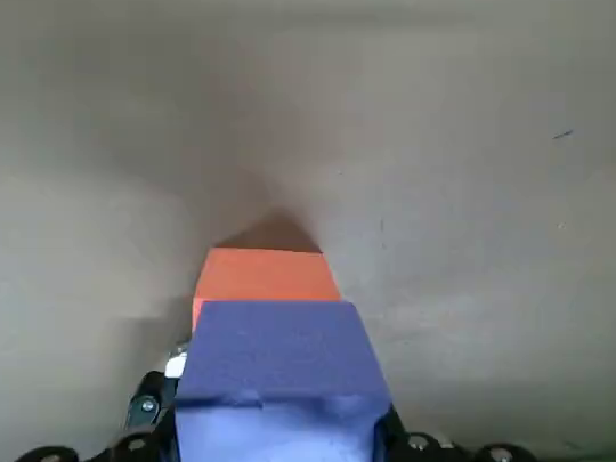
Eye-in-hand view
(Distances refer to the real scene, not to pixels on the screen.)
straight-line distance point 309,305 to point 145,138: 11.8 cm
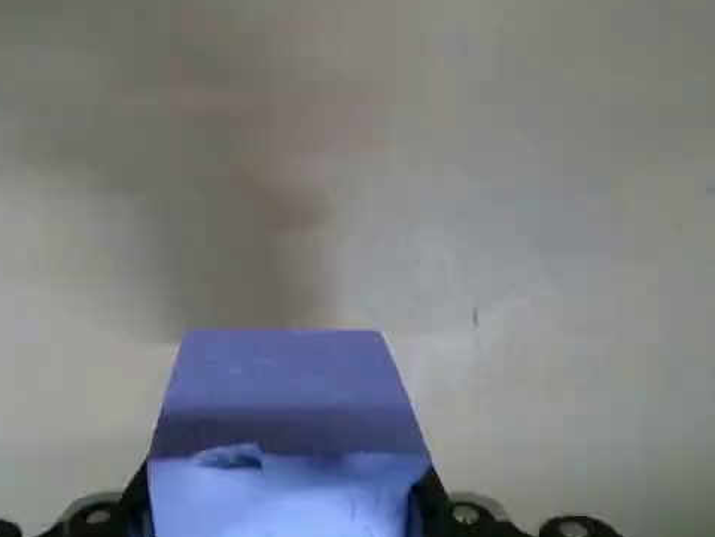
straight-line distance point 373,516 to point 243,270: 11.9 cm
